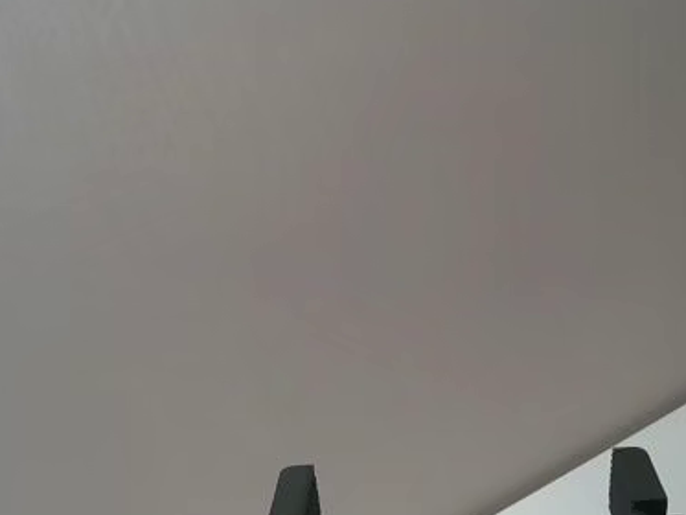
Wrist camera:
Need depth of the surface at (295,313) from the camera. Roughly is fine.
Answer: The camera sees the surface at (295,313) at a depth of 41 cm.
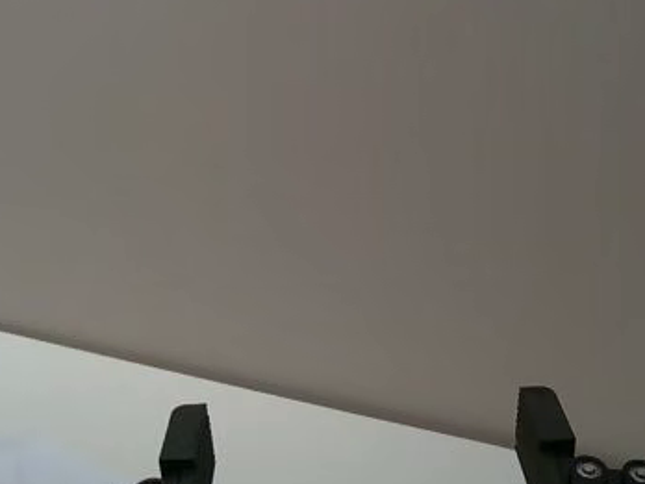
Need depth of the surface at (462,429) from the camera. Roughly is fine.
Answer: The camera sees the surface at (462,429) at a depth of 49 cm.
